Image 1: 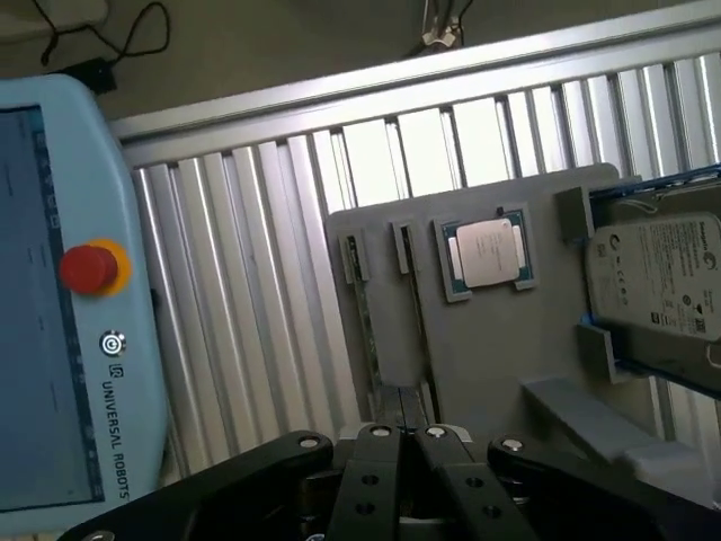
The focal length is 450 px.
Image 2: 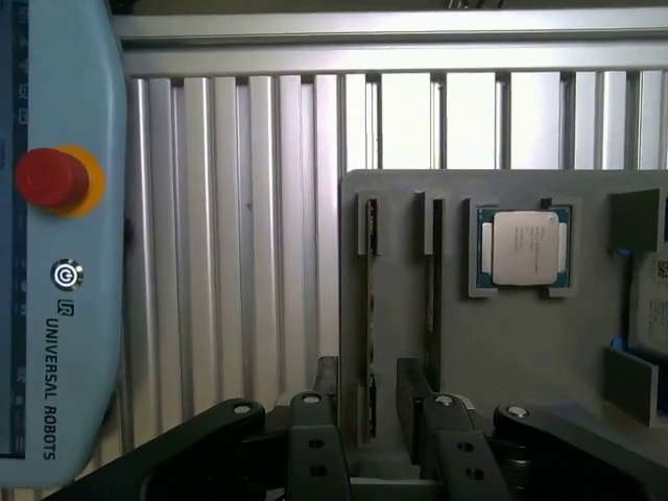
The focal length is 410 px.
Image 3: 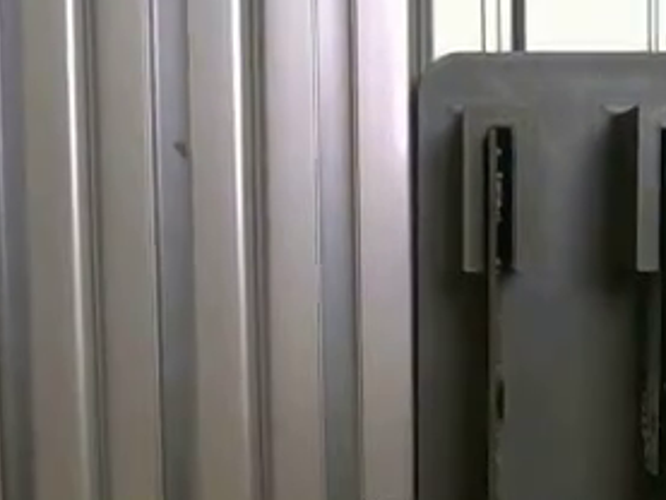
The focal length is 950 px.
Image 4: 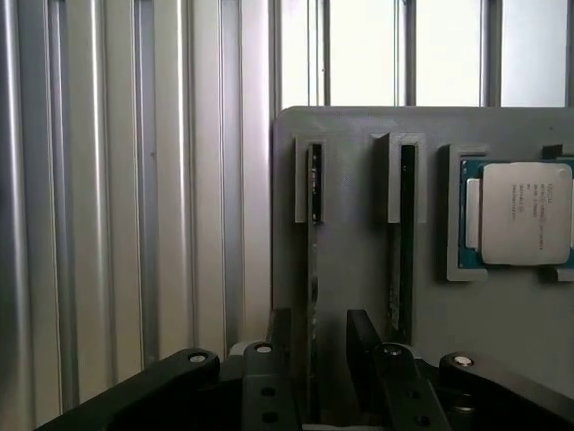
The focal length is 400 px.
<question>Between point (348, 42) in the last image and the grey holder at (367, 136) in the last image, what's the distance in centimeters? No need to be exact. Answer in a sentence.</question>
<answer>The distance is about 5 cm.</answer>
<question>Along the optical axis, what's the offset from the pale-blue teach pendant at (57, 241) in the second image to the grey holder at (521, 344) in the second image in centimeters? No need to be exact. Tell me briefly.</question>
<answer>3 cm more distance.</answer>
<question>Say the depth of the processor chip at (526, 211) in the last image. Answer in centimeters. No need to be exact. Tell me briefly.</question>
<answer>16 cm or so.</answer>
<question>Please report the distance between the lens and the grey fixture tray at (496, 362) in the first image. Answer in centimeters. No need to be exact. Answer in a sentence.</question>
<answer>That's 31 cm.</answer>
